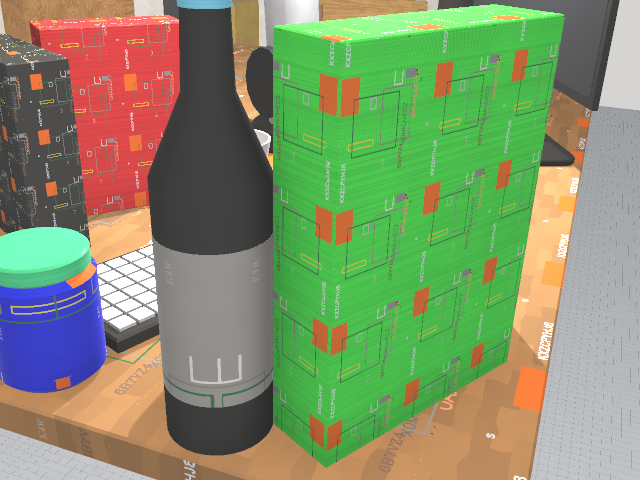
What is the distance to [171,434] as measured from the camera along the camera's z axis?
49.1 cm

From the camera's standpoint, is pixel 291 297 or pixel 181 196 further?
pixel 291 297

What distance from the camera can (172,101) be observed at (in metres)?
0.83

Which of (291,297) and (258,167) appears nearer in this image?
(258,167)

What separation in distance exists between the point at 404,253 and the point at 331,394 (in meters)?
0.10

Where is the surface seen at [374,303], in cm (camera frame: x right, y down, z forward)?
(3.4, 3.9, 44.2)

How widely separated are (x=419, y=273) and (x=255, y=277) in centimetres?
10.7

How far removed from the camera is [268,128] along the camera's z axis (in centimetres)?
104.9

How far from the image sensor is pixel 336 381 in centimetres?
44.4

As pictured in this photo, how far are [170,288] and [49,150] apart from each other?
1.083ft

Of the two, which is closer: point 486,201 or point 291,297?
point 291,297

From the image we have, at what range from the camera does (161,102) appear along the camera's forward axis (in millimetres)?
821

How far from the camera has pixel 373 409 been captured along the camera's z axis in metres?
0.48

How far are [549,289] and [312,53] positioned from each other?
0.43 m

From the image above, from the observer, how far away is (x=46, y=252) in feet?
1.68

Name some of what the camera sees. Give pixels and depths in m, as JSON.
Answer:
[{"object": "bottle", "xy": [213, 248], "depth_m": 0.412}]

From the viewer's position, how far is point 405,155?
1.354 ft

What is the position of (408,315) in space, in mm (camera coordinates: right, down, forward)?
(58, 50, 470)
